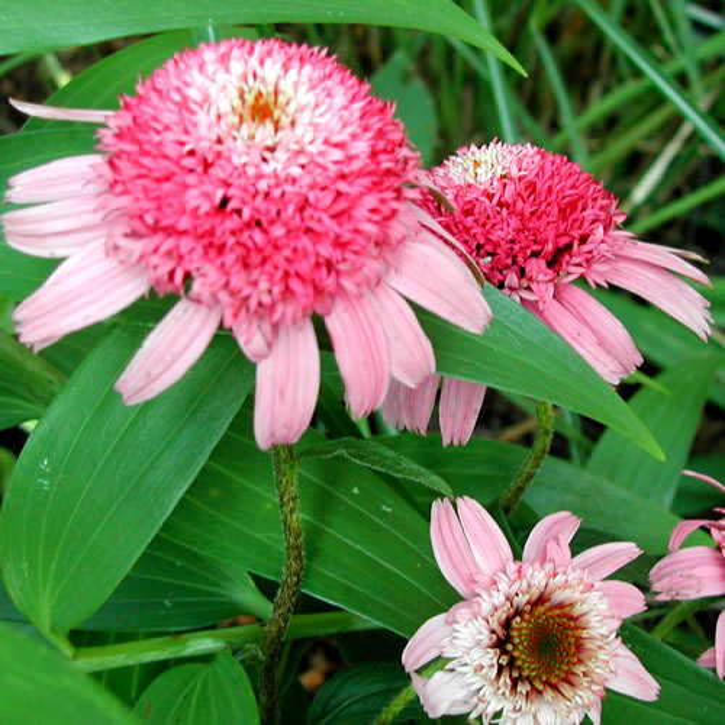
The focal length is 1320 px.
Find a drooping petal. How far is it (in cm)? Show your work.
Location: (79, 296)
Opposite edges: (18, 326), (142, 267)
Size in the image = sqrt((142 - 18)^2 + (326 - 267)^2) = 137 px
True size: about 2.7 cm
Distance = focal length * true size / size in the image = 1320 * 2.7 / 137 = 26.0 cm
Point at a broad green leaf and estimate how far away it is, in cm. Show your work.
Location: (544, 490)
Opposite edges: (379, 438), (706, 540)
Size in the image = sqrt((706 - 379)^2 + (540 - 438)^2) = 343 px
True size: about 10.2 cm
Distance = focal length * true size / size in the image = 1320 * 10.2 / 343 = 39.3 cm
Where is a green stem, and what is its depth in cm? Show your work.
Location: (209, 641)
Opposite edges: (73, 661), (374, 624)
Size in the image = sqrt((374 - 73)^2 + (661 - 624)^2) = 303 px
True size: about 7.4 cm
Distance = focal length * true size / size in the image = 1320 * 7.4 / 303 = 32.2 cm
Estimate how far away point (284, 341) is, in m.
0.26
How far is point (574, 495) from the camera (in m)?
0.40
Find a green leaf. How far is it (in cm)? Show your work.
Location: (531, 366)
Opposite edges: (421, 313), (661, 453)
Size in the image = sqrt((661 - 421)^2 + (453 - 313)^2) = 278 px
True size: about 5.8 cm
Distance = focal length * true size / size in the image = 1320 * 5.8 / 278 = 27.5 cm
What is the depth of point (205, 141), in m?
0.25
